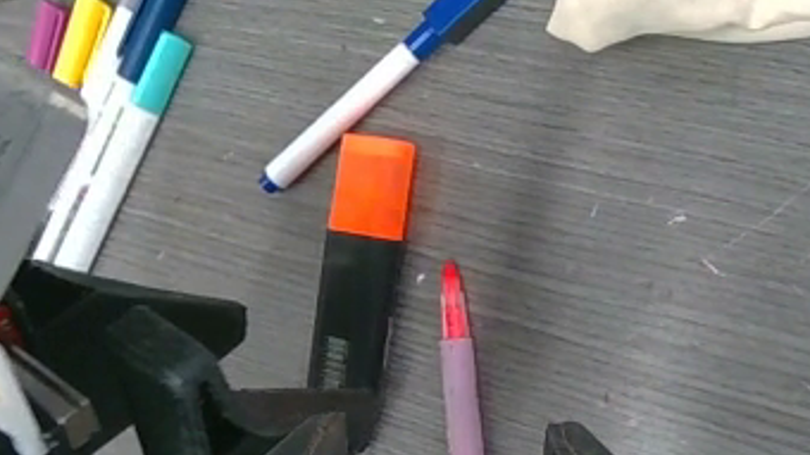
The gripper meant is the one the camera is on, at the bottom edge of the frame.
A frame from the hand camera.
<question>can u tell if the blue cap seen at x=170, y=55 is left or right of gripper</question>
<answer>left</answer>
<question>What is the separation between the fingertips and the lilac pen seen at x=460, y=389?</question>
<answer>14.9 cm</answer>
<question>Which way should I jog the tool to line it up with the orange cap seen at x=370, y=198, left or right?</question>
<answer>left</answer>
